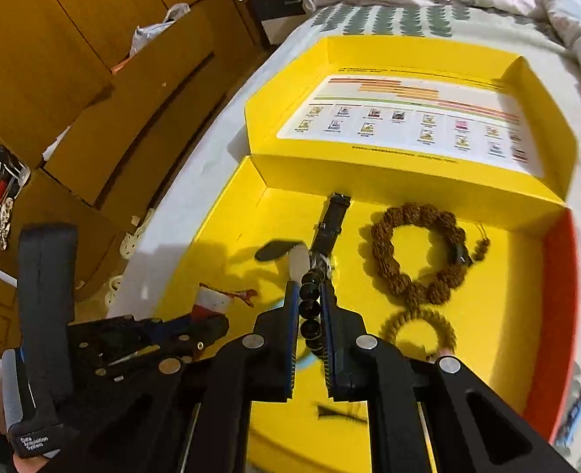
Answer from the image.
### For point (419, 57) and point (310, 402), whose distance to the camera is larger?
Point (419, 57).

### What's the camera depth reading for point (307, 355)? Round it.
20 centimetres.

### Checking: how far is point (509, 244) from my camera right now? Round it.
19 centimetres.

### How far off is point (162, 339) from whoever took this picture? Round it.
16 centimetres.

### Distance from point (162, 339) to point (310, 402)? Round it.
12 centimetres.

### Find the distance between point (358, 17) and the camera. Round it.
47 centimetres.

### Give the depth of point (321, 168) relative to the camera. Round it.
25 centimetres.

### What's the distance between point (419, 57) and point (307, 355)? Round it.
42 centimetres.

